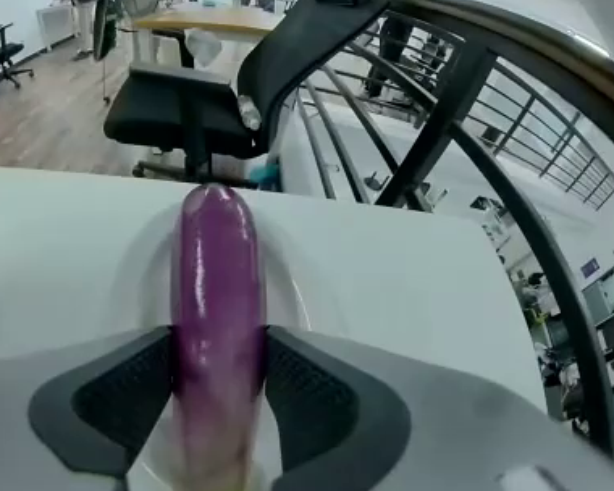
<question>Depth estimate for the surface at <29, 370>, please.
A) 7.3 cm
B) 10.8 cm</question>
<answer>A) 7.3 cm</answer>
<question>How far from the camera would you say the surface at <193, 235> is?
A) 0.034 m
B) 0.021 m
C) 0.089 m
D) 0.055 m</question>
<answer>C) 0.089 m</answer>
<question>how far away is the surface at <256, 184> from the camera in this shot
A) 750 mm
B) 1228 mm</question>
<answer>B) 1228 mm</answer>
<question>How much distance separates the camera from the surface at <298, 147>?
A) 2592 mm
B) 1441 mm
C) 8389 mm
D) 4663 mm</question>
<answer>B) 1441 mm</answer>
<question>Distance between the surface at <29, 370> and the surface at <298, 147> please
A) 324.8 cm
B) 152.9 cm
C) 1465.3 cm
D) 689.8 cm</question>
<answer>B) 152.9 cm</answer>
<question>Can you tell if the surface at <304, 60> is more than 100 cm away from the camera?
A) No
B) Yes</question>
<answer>A) No</answer>
